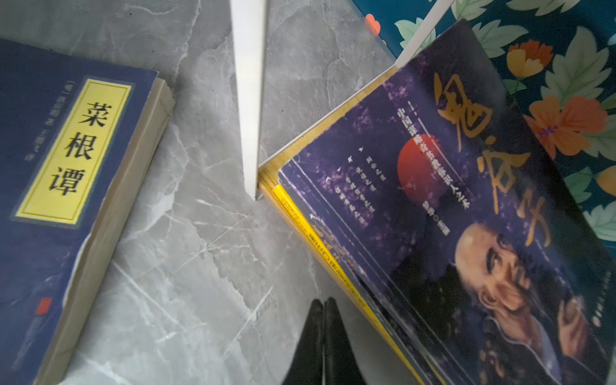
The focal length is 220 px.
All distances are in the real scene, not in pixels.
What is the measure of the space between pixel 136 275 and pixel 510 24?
40.3 centimetres

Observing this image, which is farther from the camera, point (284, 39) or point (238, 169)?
point (284, 39)

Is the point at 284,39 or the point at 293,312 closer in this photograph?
the point at 293,312

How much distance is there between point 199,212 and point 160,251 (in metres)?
0.034

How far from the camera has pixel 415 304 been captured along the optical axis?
0.348ft

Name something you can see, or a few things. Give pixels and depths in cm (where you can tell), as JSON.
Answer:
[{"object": "purple book", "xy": [433, 200], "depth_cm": 12.0}, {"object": "yellow book", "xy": [300, 223]}]

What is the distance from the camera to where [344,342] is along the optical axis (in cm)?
7.2

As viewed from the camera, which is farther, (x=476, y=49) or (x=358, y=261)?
(x=476, y=49)

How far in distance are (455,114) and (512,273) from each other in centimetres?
9.3

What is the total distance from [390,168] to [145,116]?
0.167 metres

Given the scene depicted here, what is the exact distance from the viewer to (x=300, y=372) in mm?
62

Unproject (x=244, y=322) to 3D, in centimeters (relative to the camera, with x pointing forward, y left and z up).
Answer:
(15.7, 5.6, -9.3)

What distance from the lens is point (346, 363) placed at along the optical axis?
0.066m

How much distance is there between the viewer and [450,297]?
0.112 meters

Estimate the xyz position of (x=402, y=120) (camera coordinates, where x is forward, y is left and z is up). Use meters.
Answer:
(0.121, -0.045, 0.034)

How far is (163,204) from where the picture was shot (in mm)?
160

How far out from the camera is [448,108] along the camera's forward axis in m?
0.129

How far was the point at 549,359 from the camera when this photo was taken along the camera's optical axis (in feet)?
0.394
